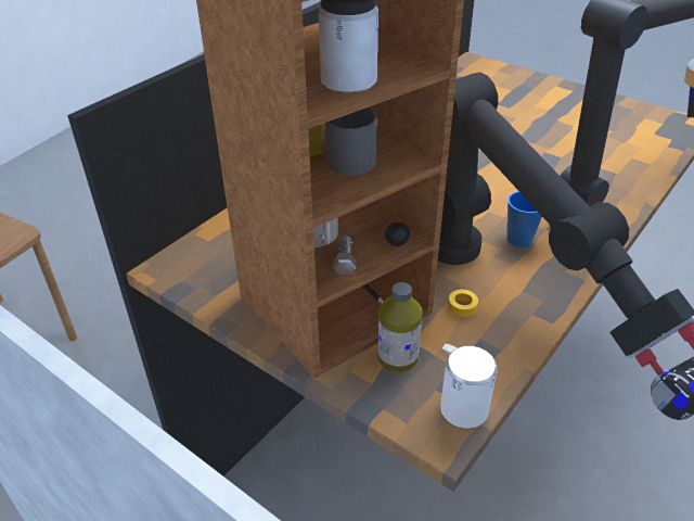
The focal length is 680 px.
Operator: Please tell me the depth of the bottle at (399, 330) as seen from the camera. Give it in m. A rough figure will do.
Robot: approx. 1.06 metres
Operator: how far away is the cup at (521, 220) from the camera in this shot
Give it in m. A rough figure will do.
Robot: approx. 1.32 metres
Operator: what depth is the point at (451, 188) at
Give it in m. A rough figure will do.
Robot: approx. 1.25 metres
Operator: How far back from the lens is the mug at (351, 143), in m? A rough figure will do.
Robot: approx. 0.96 metres
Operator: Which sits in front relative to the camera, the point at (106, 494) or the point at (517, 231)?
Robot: the point at (106, 494)
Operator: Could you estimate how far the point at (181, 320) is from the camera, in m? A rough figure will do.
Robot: approx. 1.51 metres
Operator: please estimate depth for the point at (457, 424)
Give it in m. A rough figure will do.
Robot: approx. 1.03 metres
